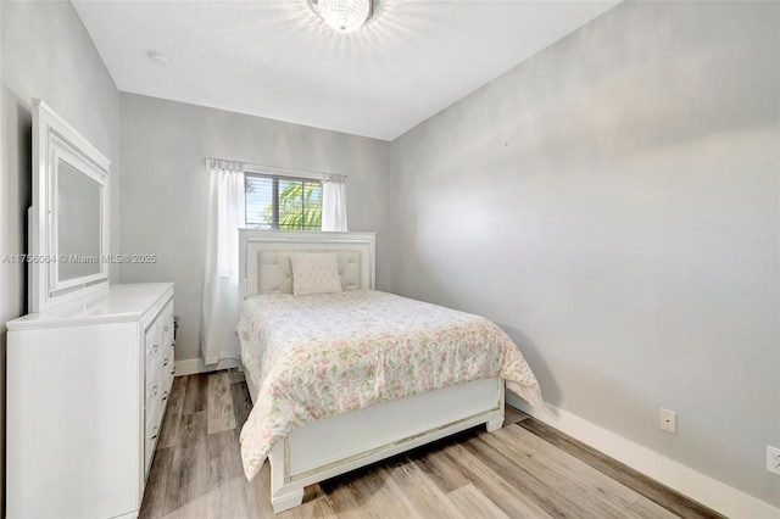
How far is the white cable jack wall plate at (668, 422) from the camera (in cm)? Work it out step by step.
Opposite edges: (668, 409), (668, 432)
Real size ~ 11.6 cm
Apparent size = 432 - 409 = 23 px
Focal length ~ 330 px
Distance = focal length * real size / apparent size = 330 * 11.6 / 23 = 166.4 cm
